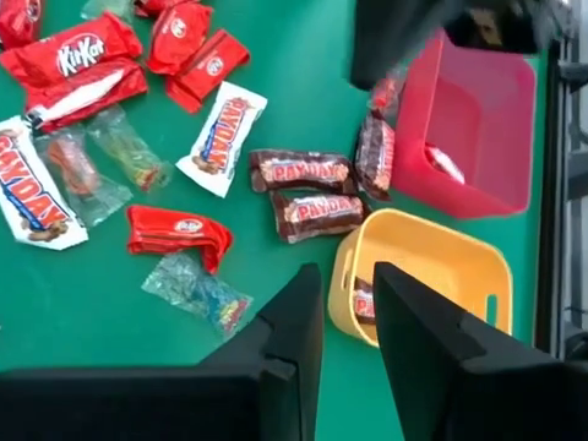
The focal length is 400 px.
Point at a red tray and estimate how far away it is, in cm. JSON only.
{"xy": [467, 116], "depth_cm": 46.7}
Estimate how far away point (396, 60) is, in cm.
16.6
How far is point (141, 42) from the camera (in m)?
0.34
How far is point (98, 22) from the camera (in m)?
0.30
